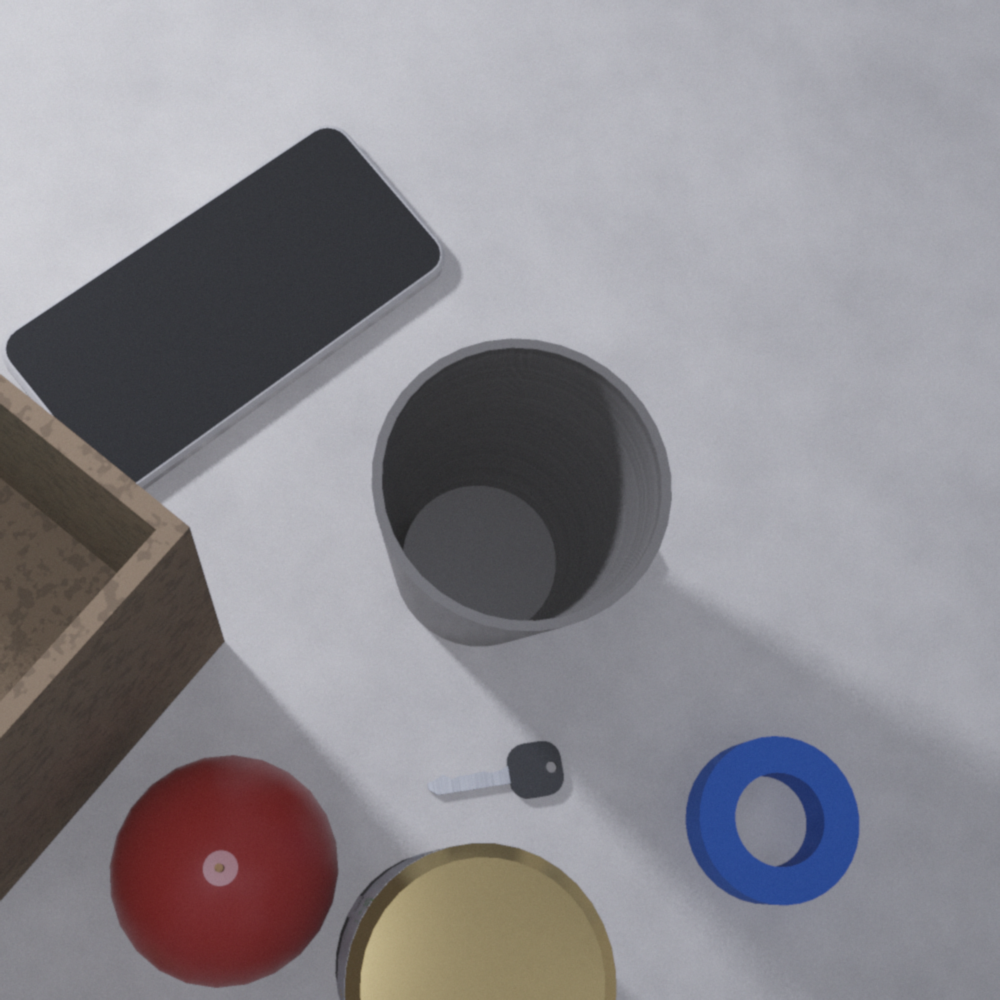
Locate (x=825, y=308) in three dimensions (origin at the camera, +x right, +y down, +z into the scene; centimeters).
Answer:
(13.0, -7.6, 57.3)

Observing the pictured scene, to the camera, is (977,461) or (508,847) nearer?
(508,847)

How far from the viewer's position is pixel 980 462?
0.56 m

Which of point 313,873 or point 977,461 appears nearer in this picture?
point 313,873

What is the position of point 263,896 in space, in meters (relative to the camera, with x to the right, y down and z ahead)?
(-0.070, 0.118, 0.427)

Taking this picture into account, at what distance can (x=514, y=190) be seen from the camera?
568 millimetres

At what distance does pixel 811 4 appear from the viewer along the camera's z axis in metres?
0.61

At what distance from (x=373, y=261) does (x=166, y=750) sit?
195mm

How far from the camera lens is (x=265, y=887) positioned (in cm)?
42.8

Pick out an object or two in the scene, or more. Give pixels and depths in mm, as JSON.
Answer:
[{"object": "key", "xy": [517, 773], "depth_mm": 507}]

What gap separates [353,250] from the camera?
543 mm

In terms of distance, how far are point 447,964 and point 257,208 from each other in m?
0.29

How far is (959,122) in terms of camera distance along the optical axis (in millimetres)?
604

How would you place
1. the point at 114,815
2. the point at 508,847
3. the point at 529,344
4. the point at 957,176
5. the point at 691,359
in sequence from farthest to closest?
the point at 957,176 > the point at 691,359 > the point at 114,815 > the point at 529,344 > the point at 508,847

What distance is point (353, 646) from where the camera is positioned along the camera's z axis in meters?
0.51

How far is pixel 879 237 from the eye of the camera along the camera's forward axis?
0.58 m

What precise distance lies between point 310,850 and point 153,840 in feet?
0.15

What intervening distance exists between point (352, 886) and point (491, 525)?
136 mm
